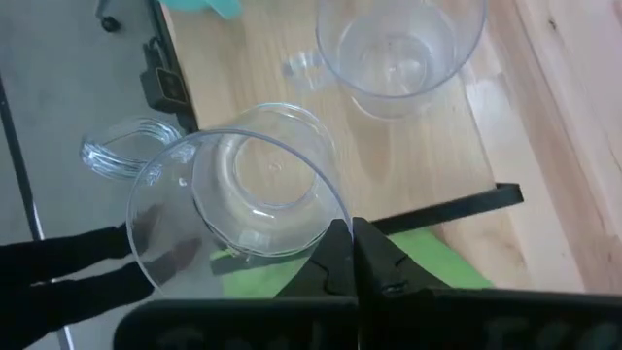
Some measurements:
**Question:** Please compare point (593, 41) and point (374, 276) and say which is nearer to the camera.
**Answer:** point (374, 276)

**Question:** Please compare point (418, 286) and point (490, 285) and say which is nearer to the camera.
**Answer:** point (418, 286)

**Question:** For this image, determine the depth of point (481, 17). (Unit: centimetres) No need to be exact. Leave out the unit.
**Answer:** 34

